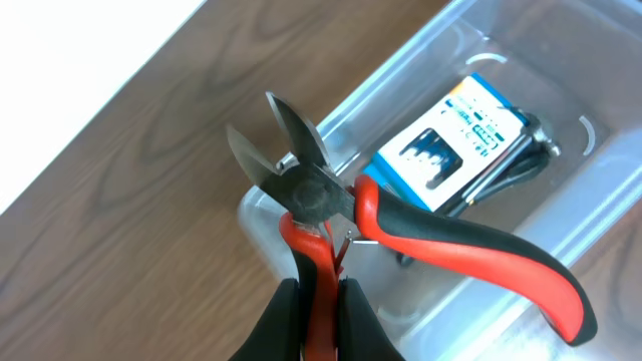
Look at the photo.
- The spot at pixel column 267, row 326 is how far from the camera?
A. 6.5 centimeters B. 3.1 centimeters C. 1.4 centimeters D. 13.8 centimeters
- A. 6.5 centimeters
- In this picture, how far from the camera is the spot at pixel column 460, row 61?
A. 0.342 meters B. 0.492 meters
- A. 0.342 meters
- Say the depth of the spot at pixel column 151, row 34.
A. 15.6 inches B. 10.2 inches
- A. 15.6 inches
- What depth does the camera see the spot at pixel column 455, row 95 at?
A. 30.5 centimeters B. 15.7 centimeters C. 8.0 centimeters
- A. 30.5 centimeters
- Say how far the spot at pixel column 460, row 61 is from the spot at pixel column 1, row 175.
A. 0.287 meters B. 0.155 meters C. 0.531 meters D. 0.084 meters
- C. 0.531 meters
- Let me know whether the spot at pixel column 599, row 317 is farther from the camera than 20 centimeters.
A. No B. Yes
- B. Yes
